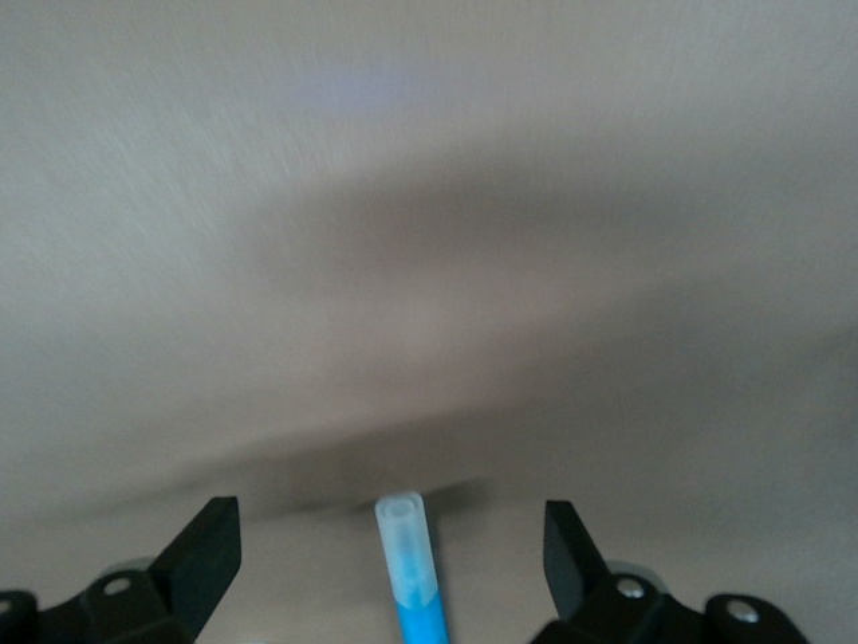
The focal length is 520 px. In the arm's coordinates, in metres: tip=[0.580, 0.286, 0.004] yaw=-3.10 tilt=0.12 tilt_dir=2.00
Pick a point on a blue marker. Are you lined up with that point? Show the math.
Blue marker: at (400, 513)
Where the gripper would land: (398, 499)
Offset right in the picture ≈ 0.000 m
Offset up in the picture ≈ -0.004 m
Picture right, in the arm's axes = (cos(yaw), sin(yaw)) = (cos(-3.10), sin(-3.10)) = (-0.999, -0.042)
Picture up, in the arm's axes = (-sin(yaw), cos(yaw)) = (0.042, -0.999)
Move = offset right · picture right + offset up · picture up = 0.000 · (-0.999, -0.042) + (-0.004) · (0.042, -0.999) = (0.000, 0.004) m
Target = tip + move = (0.580, 0.286) + (0.000, 0.004) = (0.580, 0.290) m
Length of the move = √(0.000² + 0.004²) = 0.004 m
Lined up (within 0.02 m)? 0.004 < 0.02, so yes
